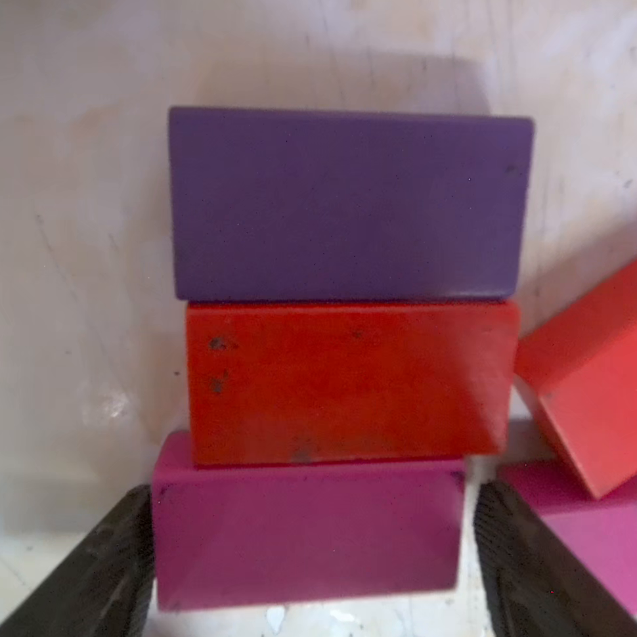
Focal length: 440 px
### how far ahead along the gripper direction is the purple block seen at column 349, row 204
0.8 centimetres

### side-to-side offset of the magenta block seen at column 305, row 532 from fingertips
0.1 centimetres to the left

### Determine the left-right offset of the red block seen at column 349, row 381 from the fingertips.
0.7 centimetres to the right

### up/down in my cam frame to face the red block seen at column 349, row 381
up

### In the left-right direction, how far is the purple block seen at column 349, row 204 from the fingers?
0.6 centimetres to the right

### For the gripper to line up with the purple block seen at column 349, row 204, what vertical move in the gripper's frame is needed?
6.3 centimetres up

